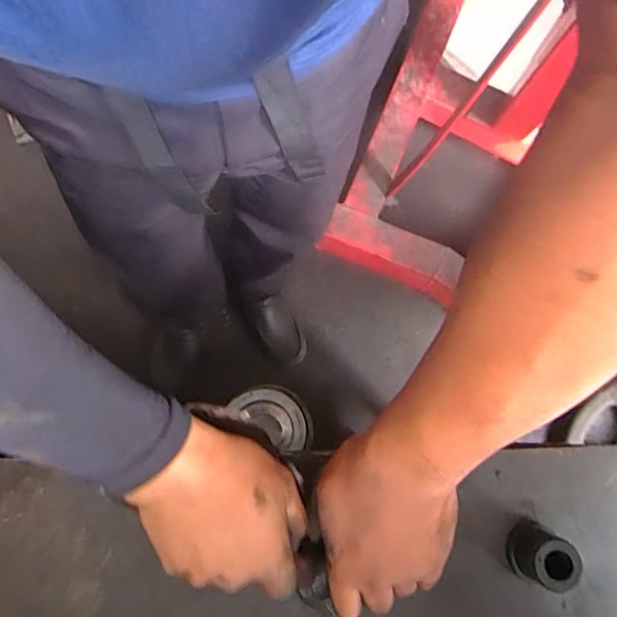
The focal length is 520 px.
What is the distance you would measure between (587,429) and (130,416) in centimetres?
133.1

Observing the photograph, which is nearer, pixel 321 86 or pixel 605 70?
pixel 605 70

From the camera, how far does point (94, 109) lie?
459 millimetres

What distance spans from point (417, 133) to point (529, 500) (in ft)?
3.399

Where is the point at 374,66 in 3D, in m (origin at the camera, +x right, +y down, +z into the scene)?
(0.066, -0.242, 0.521)

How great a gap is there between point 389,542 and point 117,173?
0.419m

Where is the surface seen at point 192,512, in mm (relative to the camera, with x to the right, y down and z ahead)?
(-73, 128, 328)

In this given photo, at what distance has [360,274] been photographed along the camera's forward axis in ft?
4.368

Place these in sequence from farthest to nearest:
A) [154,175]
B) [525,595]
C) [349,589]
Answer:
[154,175], [525,595], [349,589]

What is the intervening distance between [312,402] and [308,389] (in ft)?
0.103

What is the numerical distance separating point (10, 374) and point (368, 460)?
21.3cm

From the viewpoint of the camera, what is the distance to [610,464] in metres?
0.479

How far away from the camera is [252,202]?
2.528 feet

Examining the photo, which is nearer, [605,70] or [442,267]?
[605,70]

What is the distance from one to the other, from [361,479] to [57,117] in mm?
409

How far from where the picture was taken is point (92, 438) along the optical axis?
285 millimetres

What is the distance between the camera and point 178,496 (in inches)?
12.62

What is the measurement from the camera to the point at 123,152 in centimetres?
49.7

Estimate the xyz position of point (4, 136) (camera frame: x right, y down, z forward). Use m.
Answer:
(-0.897, -0.509, 1.543)

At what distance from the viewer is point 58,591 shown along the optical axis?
0.425m

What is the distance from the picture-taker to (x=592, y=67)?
0.177 metres

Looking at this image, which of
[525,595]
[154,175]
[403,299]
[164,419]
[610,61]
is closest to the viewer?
[610,61]

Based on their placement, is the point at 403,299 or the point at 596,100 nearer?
the point at 596,100
